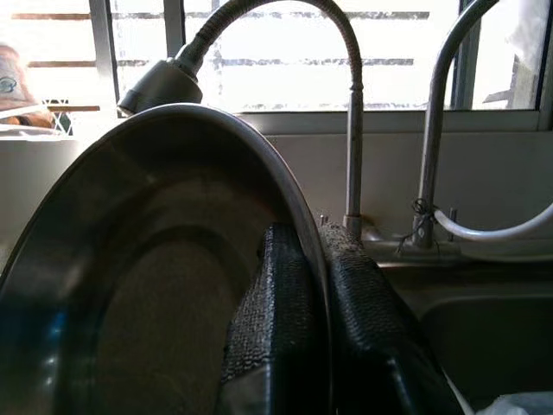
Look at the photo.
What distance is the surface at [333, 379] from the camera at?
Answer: It's about 2.5 in away.
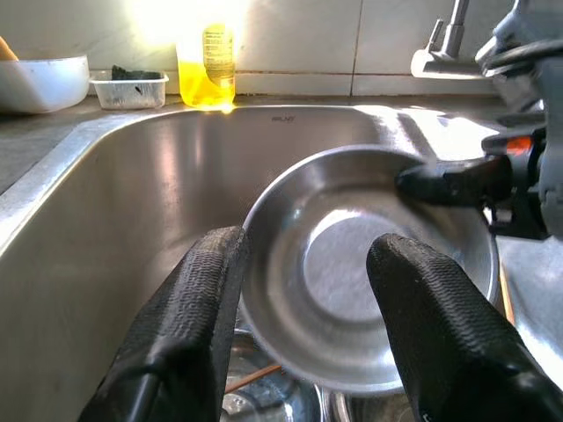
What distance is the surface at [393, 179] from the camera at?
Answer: It's about 9.4 in away.
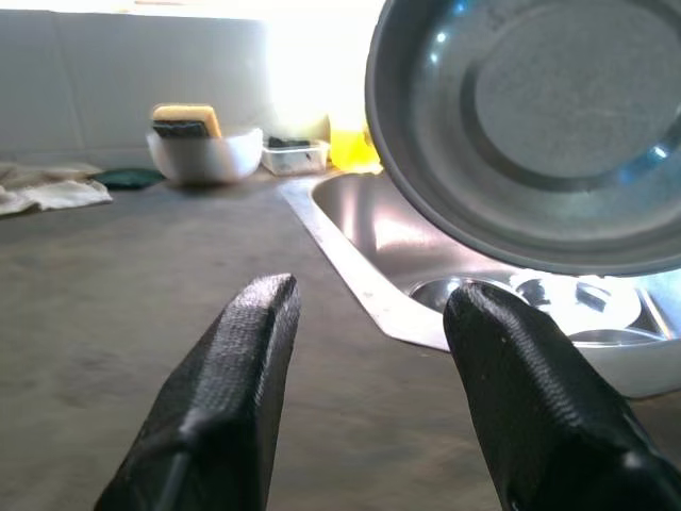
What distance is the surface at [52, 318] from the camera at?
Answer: It's about 9.8 in away.
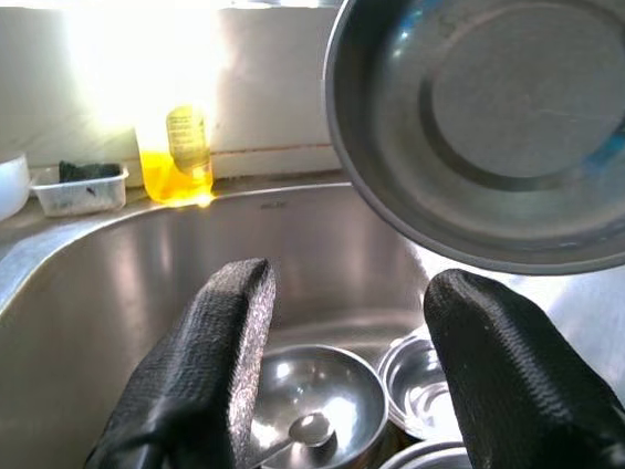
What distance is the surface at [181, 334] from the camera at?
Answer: It's about 2.6 in away.
